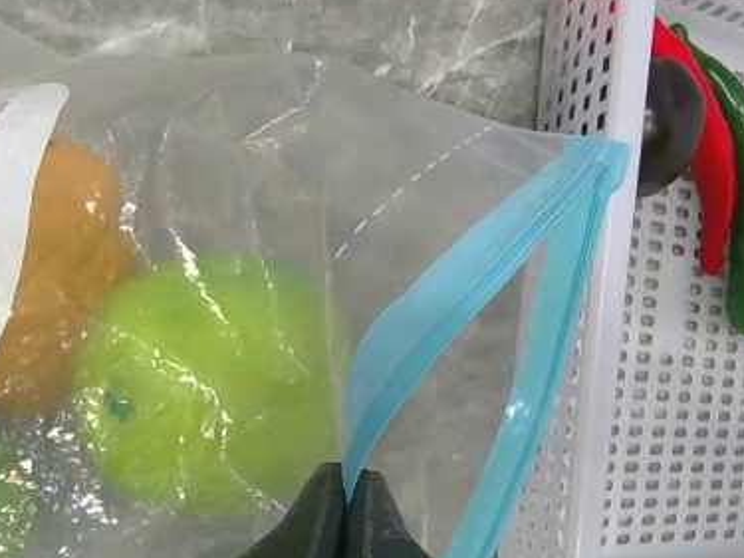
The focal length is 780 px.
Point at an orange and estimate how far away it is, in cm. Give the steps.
Pixel: (78, 253)
Opposite edges: (30, 414), (102, 160)
Size in pixels = sqrt((102 - 30)**2 + (414 - 160)**2) = 264 px
Actual size ~ 8.5 cm
Depth = focal length * actual size / size in pixels = 780 * 8.5 / 264 = 25.1 cm
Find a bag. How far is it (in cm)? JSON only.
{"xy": [82, 306], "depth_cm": 24.0}
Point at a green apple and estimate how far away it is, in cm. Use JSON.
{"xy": [211, 368], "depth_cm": 25.4}
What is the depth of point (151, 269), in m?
0.263
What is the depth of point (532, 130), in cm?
35.7
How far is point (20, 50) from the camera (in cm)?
26.7
